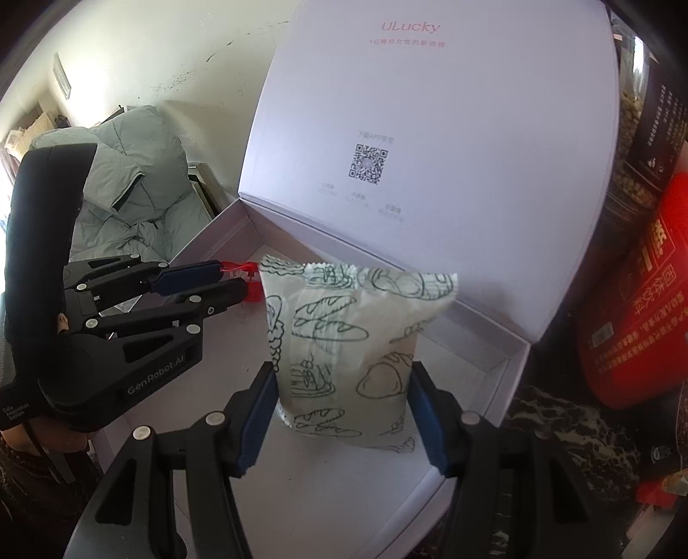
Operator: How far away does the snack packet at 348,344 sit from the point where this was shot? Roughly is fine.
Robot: 9cm.
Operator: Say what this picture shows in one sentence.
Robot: A black gripper holds a pale packet printed with bread drawings over an open box, while a second gripper reaches in from the left.
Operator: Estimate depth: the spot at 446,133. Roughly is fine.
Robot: 10cm.
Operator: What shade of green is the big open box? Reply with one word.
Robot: White
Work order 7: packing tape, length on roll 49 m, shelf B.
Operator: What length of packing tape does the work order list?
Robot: The work order lists 49 m of packing tape.
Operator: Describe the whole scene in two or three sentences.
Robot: Two black grippers are working around a packet with green line drawings, above an open, pale box whose lid has a QR code on it. The box sits on a dark marbled surface, with a red package and other items on the right. In the background on the left, a puffy grey-green item rests near a pale wall.
